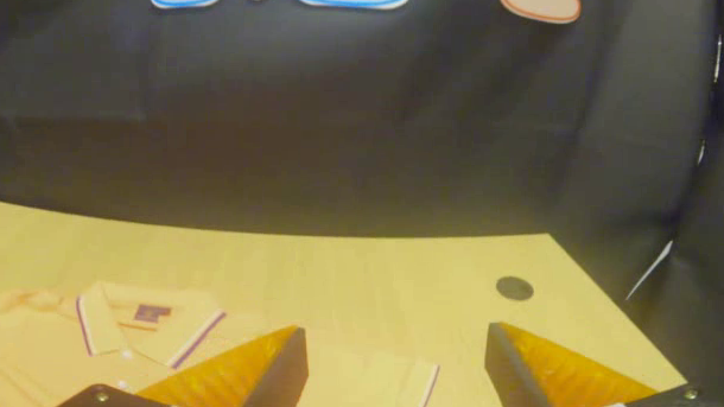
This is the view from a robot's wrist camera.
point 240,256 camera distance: 48 centimetres.
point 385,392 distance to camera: 31 centimetres.
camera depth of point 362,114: 48 centimetres.
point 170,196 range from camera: 51 centimetres.
